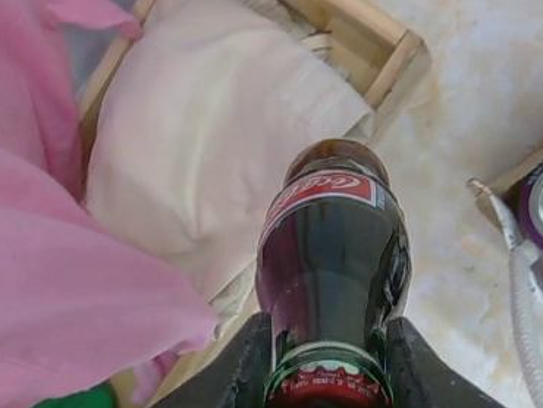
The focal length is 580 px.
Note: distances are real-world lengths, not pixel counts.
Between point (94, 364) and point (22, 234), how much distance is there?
9.1 cm

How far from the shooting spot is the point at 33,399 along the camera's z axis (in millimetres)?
236

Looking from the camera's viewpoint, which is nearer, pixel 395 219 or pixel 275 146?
pixel 395 219

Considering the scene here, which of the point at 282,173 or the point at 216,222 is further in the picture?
the point at 216,222

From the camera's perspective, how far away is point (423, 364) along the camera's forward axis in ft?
0.337

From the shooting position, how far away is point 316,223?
0.154 meters

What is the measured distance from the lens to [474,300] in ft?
1.448

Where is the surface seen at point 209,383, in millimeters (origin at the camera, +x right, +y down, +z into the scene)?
(-11, 31, 97)

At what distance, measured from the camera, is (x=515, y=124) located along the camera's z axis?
0.441 m

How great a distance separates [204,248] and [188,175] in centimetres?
6.0

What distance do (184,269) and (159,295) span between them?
0.393ft

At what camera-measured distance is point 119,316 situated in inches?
11.52

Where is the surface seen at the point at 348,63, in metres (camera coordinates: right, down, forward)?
(0.066, -0.118, 0.492)

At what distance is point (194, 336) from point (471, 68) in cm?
30.2

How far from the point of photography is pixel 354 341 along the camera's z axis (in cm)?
12.3

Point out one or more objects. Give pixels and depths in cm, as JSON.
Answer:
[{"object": "wooden rack", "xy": [351, 22], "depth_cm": 46.5}, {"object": "cola bottle", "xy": [332, 250], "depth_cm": 14.9}]

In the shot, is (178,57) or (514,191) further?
(178,57)

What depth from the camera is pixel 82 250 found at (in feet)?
1.070
